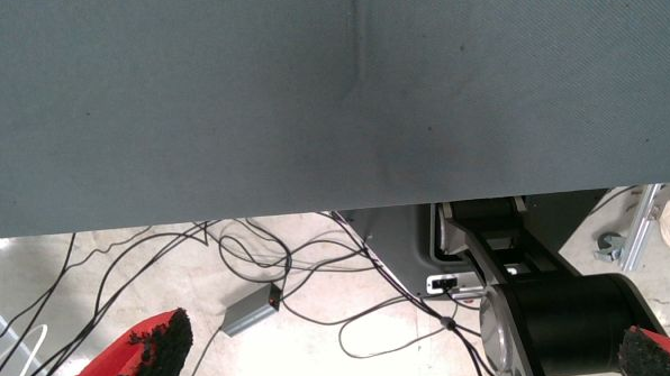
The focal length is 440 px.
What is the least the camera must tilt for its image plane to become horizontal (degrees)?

30

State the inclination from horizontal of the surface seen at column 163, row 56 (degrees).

0

